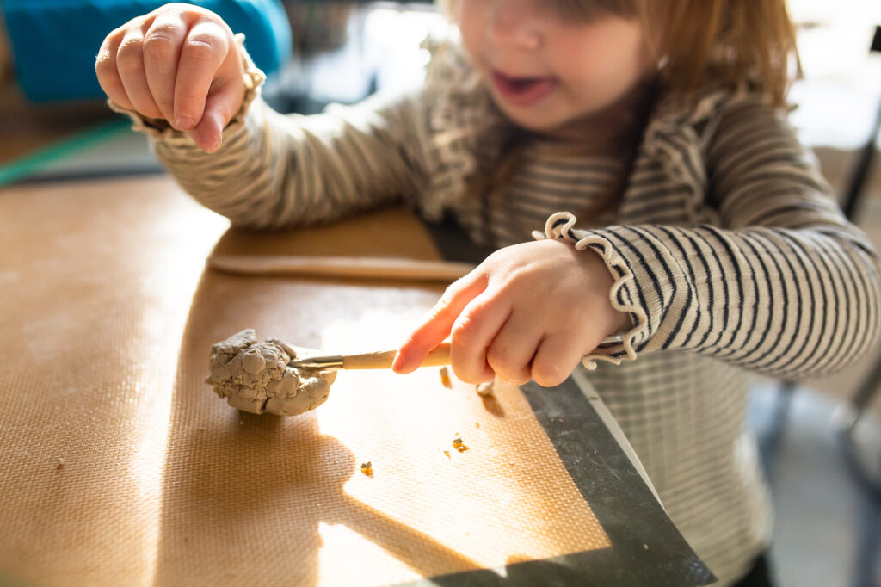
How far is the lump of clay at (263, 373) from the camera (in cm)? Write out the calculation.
Edge pixels: (210, 352), (328, 398)
Physical span: about 7.2 cm
Span in the image = sqrt((328 - 210)^2 + (398 - 352)^2) = 127 px
Focal length: about 630 px
Depth = focal length * physical span / span in the image = 630 * 7.2 / 127 = 35.7 cm
